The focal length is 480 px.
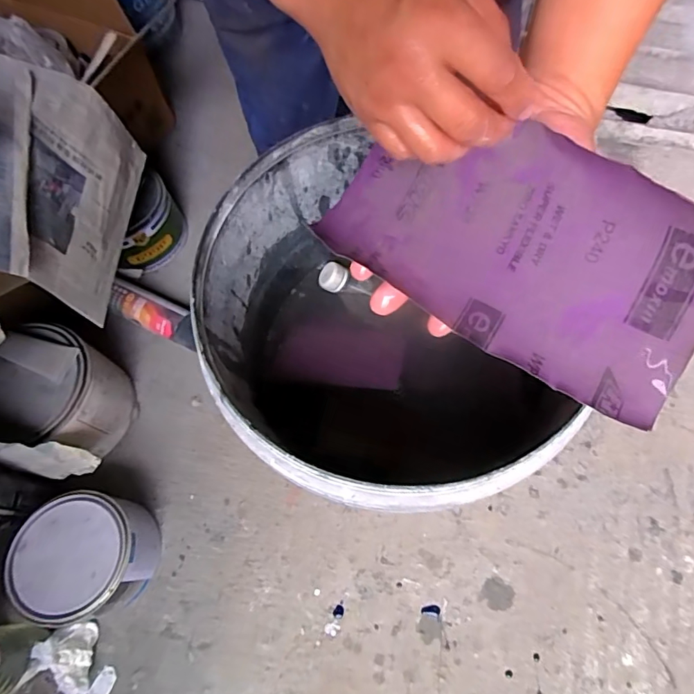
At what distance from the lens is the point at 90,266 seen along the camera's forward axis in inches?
21.58

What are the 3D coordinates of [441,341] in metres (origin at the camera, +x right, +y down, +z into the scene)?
(0.105, -0.006, 0.526)

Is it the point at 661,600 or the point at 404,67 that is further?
the point at 661,600

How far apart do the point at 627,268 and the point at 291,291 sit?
35.7cm

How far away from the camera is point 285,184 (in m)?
0.420

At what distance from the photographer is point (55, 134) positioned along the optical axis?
53.7cm

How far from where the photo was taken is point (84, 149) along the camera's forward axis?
56.9 cm

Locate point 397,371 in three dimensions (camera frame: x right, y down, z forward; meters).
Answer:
(0.057, 0.027, 0.533)

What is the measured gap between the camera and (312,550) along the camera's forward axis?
2.034ft

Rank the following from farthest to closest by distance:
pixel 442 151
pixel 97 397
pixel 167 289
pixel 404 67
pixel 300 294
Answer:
pixel 167 289, pixel 97 397, pixel 300 294, pixel 442 151, pixel 404 67

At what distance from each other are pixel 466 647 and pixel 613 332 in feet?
1.564

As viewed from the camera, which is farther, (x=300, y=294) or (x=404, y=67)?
(x=300, y=294)

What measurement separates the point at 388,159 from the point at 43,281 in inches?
14.82

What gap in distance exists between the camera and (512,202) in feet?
0.939

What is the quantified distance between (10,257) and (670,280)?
506 millimetres

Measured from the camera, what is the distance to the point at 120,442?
0.681 meters

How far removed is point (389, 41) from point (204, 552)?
606 millimetres

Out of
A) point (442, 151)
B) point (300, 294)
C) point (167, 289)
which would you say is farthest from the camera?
point (167, 289)

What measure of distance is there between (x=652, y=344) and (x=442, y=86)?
0.574ft

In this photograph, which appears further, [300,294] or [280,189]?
[300,294]

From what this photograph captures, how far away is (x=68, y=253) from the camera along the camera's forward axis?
1.695ft

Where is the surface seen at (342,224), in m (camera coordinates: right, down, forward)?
(-0.003, -0.081, 0.315)

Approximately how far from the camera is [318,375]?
1.782ft
